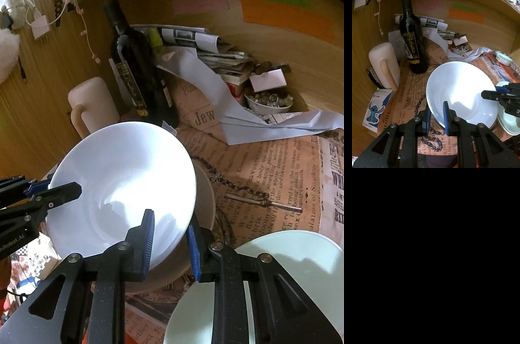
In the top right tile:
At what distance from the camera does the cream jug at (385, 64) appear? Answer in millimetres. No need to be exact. From the viewpoint of this photo, the cream jug at (385, 64) is 154 mm away.
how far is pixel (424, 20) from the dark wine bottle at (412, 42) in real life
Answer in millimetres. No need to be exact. In the real scene, the dark wine bottle at (412, 42) and pixel (424, 20) are separated by 125 mm, point to point.
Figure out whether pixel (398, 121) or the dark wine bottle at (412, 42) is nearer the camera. Comparing how far the dark wine bottle at (412, 42) and pixel (398, 121) are from the camera, the nearer is pixel (398, 121).
